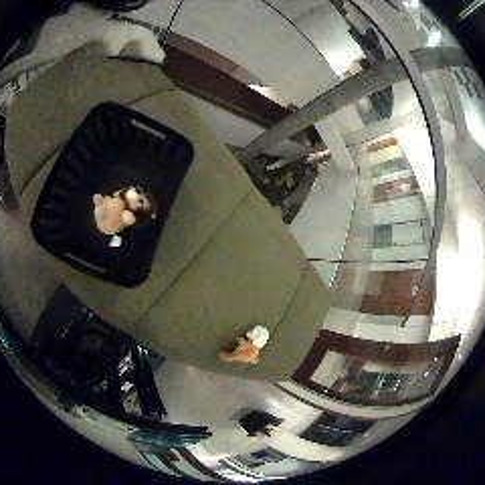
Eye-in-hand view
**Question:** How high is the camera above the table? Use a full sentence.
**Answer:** The lens's height over the table is 19.3in.

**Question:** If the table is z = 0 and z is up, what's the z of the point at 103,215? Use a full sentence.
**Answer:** The point at 103,215 is 5.8in above the table.

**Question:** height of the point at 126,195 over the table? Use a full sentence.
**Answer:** Measured up from the table, the point at 126,195 is at 4.5in.

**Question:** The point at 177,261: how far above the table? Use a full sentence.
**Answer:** The point at 177,261 is 0.0in above the table.

